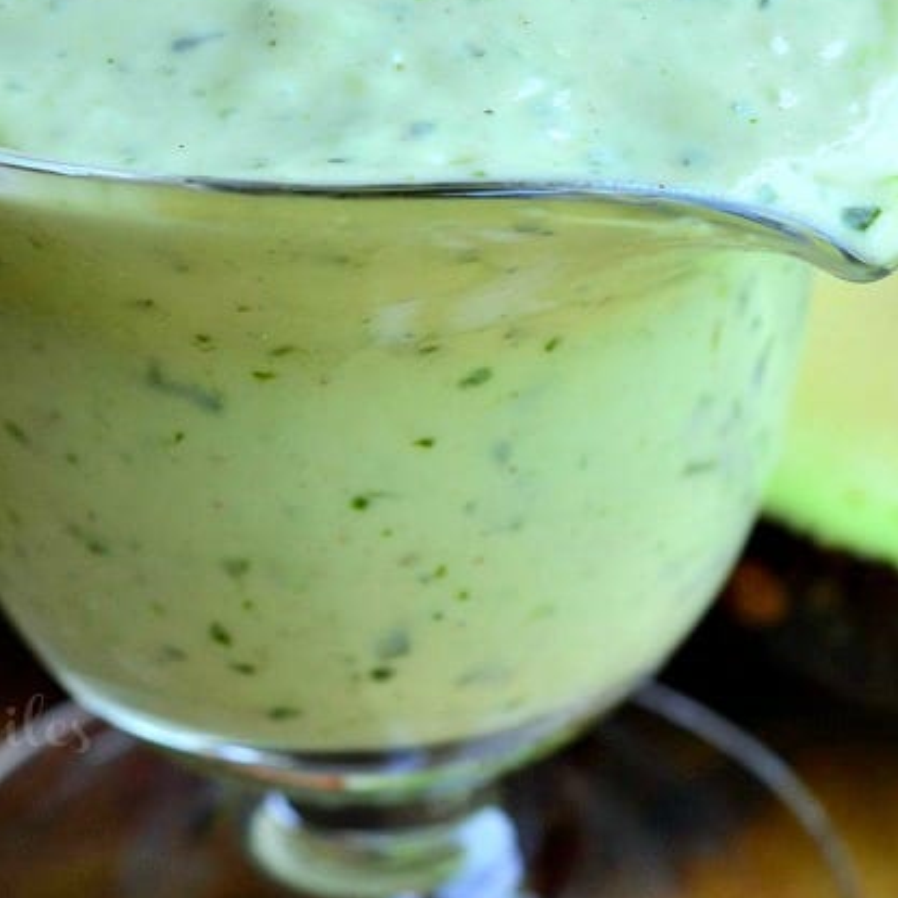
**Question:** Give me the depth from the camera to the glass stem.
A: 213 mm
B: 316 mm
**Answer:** B

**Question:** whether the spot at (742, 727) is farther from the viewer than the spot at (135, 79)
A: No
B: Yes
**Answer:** B

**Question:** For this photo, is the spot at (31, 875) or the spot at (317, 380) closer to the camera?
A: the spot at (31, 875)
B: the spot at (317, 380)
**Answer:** B

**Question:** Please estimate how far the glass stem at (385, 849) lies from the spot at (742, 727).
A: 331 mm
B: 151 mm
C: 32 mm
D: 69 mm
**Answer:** C

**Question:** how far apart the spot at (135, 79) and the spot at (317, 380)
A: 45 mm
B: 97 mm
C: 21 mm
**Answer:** C

